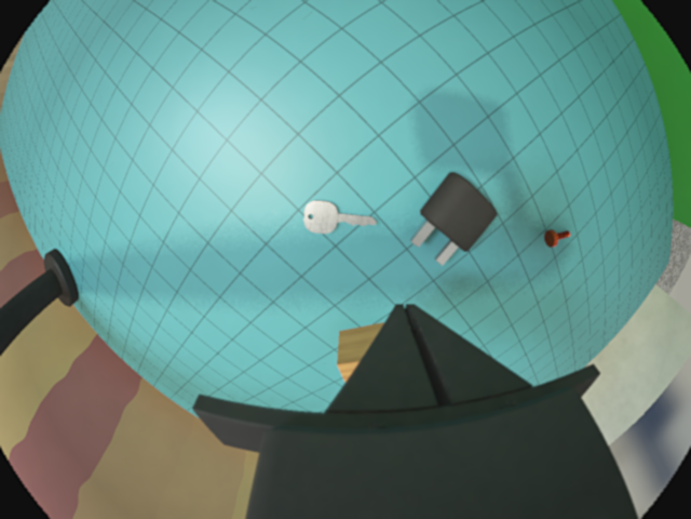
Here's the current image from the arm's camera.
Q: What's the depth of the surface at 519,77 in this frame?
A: 4.1 inches
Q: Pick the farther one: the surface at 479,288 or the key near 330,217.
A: the surface at 479,288
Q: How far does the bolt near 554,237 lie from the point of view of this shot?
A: 5.5 inches
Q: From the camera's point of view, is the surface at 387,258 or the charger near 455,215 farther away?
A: the surface at 387,258
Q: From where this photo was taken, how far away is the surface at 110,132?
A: 4.7 inches
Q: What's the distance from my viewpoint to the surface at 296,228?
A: 6.2 inches
